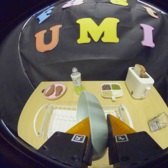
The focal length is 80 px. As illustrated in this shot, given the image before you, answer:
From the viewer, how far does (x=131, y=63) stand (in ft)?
1.926

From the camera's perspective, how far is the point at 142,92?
1.241 ft

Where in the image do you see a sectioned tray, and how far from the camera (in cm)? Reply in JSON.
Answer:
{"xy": [112, 90], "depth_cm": 53.7}

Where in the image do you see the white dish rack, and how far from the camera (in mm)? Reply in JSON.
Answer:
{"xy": [55, 117], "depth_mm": 392}

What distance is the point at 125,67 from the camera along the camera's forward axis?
0.627 meters

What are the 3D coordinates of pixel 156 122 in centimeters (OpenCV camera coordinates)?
(33.8, 22.6, 18.0)

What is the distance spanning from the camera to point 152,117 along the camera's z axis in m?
0.265

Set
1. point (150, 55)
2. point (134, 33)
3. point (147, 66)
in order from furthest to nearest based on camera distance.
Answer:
point (147, 66) → point (150, 55) → point (134, 33)

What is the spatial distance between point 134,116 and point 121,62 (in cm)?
53.6

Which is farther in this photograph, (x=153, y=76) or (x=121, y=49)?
(x=153, y=76)

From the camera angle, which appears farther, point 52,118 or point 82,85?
point 82,85

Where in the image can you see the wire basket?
[158, 122]

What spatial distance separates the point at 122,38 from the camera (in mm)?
461

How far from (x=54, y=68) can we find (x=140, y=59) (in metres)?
0.880

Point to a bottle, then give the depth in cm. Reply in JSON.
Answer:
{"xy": [76, 80], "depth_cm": 49.7}

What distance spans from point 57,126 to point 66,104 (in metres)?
0.188

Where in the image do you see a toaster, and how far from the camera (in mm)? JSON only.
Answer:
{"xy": [138, 84], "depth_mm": 366}

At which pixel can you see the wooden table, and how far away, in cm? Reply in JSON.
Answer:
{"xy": [146, 109], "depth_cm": 33.1}

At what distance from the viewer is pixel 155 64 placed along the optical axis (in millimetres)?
508

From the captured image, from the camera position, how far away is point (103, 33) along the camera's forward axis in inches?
18.44

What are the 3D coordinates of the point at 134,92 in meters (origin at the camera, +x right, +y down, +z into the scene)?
(0.333, 0.067, 0.412)

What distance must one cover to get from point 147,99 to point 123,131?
54.6cm

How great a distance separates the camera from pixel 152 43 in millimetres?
381
